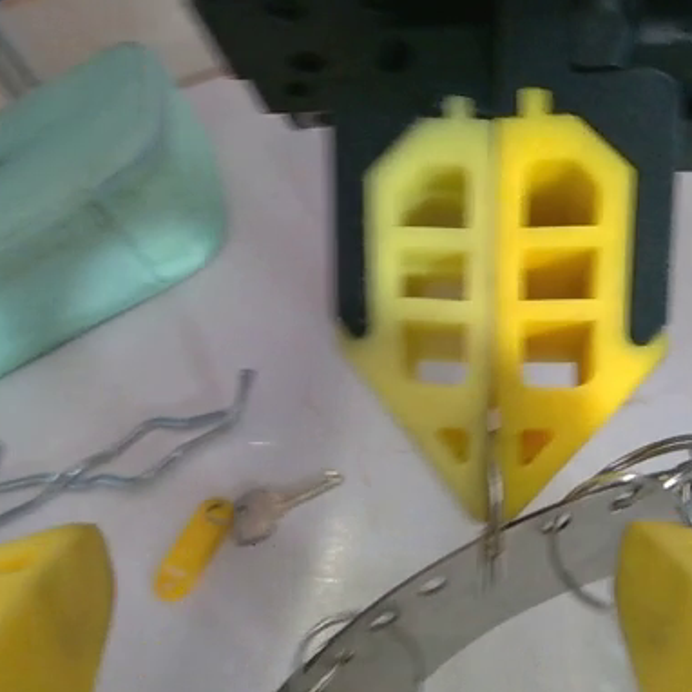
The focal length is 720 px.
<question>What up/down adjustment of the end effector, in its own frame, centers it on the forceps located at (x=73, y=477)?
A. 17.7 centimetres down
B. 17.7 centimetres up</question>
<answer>A</answer>
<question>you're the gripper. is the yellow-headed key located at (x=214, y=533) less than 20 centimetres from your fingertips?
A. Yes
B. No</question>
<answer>B</answer>
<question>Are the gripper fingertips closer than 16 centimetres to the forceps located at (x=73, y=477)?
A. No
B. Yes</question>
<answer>A</answer>
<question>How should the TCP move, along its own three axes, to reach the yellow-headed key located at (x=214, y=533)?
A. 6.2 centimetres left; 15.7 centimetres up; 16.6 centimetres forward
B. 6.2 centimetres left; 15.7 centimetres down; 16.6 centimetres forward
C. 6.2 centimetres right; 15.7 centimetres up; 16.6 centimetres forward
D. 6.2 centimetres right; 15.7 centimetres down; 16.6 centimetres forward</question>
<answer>B</answer>
